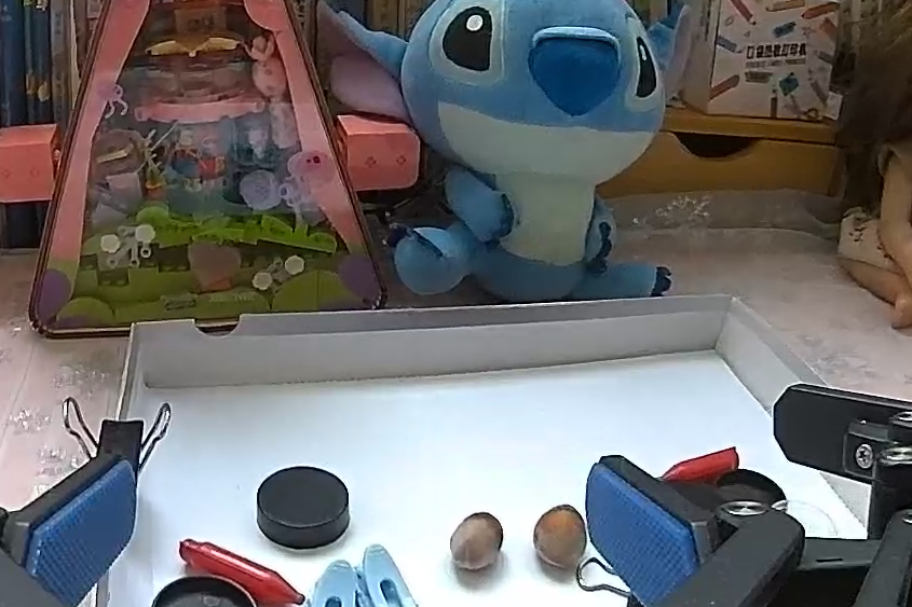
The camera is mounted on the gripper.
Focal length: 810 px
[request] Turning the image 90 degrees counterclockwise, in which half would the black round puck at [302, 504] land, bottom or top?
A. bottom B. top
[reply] A
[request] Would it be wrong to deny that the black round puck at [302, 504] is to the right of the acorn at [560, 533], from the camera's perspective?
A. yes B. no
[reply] B
